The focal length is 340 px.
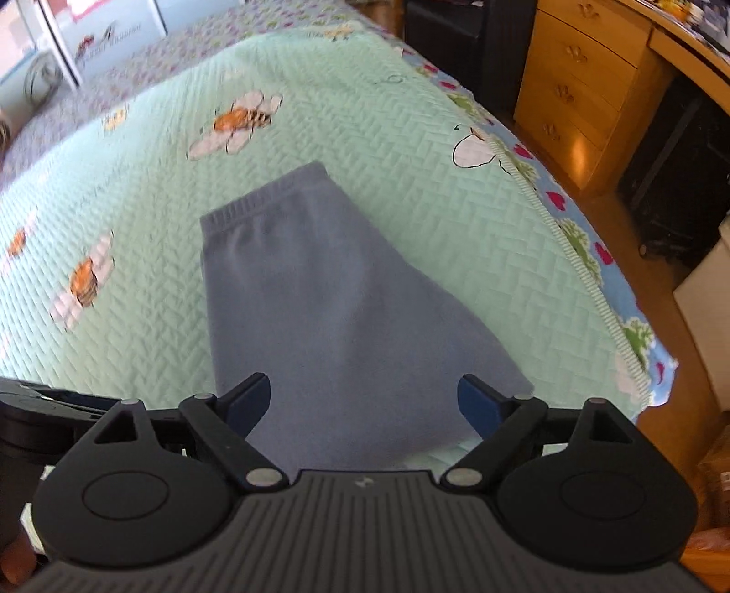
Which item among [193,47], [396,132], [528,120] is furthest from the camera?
[528,120]

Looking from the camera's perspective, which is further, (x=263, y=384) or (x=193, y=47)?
(x=193, y=47)

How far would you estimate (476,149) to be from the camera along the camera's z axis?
0.33 m

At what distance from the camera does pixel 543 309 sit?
9.58 inches

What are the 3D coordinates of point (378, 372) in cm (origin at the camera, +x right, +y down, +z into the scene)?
(0.6, 4.7, 21.0)

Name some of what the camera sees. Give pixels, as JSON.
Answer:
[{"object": "dark cabinet", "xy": [680, 178]}]

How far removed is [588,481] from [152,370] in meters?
0.31

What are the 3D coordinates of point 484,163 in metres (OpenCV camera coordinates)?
(0.118, -0.137, 0.316)

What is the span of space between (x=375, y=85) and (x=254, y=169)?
0.708ft

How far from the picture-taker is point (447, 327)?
228mm

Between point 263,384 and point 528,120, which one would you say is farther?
point 528,120

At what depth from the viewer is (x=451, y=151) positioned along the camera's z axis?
1.086 feet

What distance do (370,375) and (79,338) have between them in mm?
325

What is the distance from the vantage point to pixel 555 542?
38 mm

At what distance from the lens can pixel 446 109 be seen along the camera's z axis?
36.8 centimetres

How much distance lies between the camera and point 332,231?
0.25 m

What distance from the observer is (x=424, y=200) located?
0.31 meters

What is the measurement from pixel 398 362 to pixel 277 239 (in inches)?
5.02
